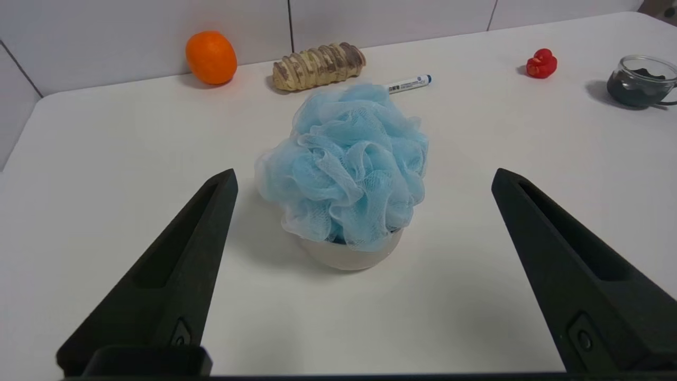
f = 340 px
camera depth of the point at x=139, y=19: 52.3 centimetres
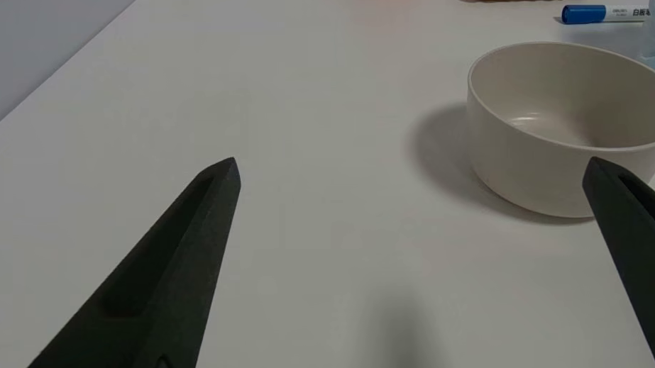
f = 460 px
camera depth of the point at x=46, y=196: 29.2 centimetres
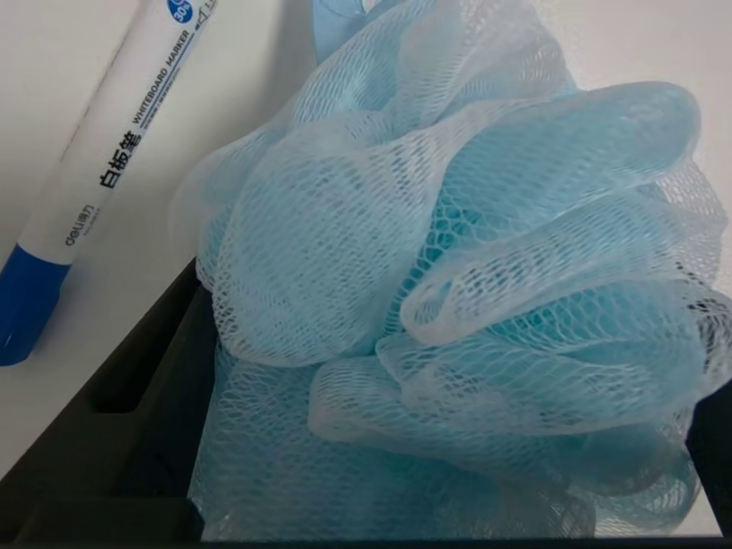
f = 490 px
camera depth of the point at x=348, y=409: 7.5 centimetres
